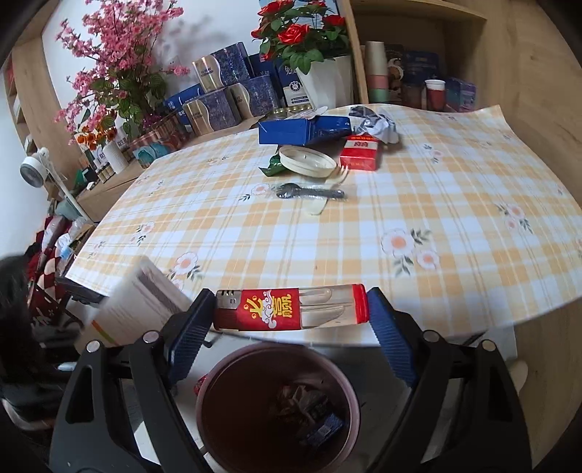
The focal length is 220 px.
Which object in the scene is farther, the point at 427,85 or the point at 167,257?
the point at 427,85

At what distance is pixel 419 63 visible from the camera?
55.3 centimetres

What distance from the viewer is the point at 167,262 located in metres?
0.291

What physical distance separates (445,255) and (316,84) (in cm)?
55.2

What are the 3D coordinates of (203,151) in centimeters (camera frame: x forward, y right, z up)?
(57.8, -25.1, 23.3)

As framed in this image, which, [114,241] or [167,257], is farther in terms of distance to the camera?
[114,241]

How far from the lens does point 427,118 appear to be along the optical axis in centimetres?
43.9

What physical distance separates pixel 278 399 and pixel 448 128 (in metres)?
0.751

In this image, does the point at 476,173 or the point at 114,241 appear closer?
the point at 476,173

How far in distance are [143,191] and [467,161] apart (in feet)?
2.513

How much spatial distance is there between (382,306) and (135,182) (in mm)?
791

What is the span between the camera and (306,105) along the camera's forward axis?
0.739 meters

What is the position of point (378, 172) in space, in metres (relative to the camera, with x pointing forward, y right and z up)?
(0.318, 0.134, 0.093)

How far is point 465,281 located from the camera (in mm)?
171

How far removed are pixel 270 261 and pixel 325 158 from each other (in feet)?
0.652

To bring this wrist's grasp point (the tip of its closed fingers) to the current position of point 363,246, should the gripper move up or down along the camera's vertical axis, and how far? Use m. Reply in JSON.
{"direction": "up", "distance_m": 0.022}

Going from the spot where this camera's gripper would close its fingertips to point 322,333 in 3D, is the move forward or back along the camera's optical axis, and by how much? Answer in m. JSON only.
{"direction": "forward", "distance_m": 0.051}

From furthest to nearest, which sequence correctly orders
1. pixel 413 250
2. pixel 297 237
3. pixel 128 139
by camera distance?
pixel 128 139 > pixel 297 237 > pixel 413 250

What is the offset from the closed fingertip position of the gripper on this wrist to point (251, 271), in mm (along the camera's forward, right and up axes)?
(118, -45, -6)

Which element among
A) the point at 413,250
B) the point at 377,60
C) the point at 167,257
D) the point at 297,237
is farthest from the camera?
the point at 377,60

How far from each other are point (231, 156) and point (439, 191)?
1.426 ft

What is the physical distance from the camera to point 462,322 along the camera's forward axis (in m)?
0.146

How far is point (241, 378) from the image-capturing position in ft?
1.184

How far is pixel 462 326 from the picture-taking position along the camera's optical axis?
143 mm

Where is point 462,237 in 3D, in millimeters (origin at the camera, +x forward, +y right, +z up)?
(204, 198, -4)

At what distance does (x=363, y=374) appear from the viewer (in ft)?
1.723

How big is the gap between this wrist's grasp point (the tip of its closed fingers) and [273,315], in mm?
24
